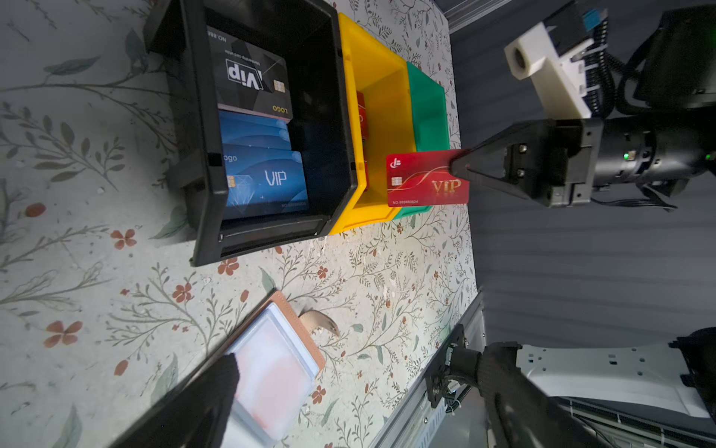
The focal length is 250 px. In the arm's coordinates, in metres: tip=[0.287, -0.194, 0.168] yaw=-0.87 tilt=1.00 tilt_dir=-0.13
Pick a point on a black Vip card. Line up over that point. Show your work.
Black Vip card: at (250, 70)
Spot straight below the gripper: (203, 316)
Gap right in the picture ≈ 0.013 m
Gap up in the picture ≈ 0.187 m
Picture right, in the arm's axes = (cos(yaw), sin(yaw)) = (cos(-0.87), sin(-0.87)) = (0.645, -0.764)
Picture up, in the arm's axes = (-sin(yaw), cos(yaw)) = (0.764, 0.645)
Move = gap right × picture right + gap up × picture up = 0.013 × (0.645, -0.764) + 0.187 × (0.764, 0.645) = (0.151, 0.111) m
Target = tip + move = (0.287, -0.194) + (0.151, 0.111) = (0.438, -0.083) m
Distance to move = √(0.151² + 0.111²) = 0.187 m
Lined up to begin with (within 0.02 m)? 0.187 ≥ 0.02, so no
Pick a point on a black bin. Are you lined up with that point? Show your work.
Black bin: at (292, 28)
Spot straight below the gripper: (203, 316)
Gap right in the picture ≈ 0.032 m
Gap up in the picture ≈ 0.219 m
Picture right, in the arm's axes = (cos(yaw), sin(yaw)) = (cos(-0.87), sin(-0.87)) = (0.645, -0.764)
Picture up, in the arm's axes = (-sin(yaw), cos(yaw)) = (0.764, 0.645)
Move = gap right × picture right + gap up × picture up = 0.032 × (0.645, -0.764) + 0.219 × (0.764, 0.645) = (0.188, 0.117) m
Target = tip + move = (0.287, -0.194) + (0.188, 0.117) = (0.475, -0.077) m
Distance to move = √(0.188² + 0.117²) = 0.221 m
Lined up (within 0.02 m)? 0.221 ≥ 0.02, so no
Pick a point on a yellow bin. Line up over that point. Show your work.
Yellow bin: at (376, 70)
Spot straight below the gripper: (203, 316)
Gap right in the picture ≈ 0.143 m
Gap up in the picture ≈ 0.243 m
Picture right, in the arm's axes = (cos(yaw), sin(yaw)) = (cos(-0.87), sin(-0.87)) = (0.645, -0.764)
Picture up, in the arm's axes = (-sin(yaw), cos(yaw)) = (0.764, 0.645)
Move = gap right × picture right + gap up × picture up = 0.143 × (0.645, -0.764) + 0.243 × (0.764, 0.645) = (0.278, 0.047) m
Target = tip + move = (0.287, -0.194) + (0.278, 0.047) = (0.565, -0.147) m
Distance to move = √(0.278² + 0.047²) = 0.282 m
Lined up to begin with (within 0.02 m)? 0.282 ≥ 0.02, so no
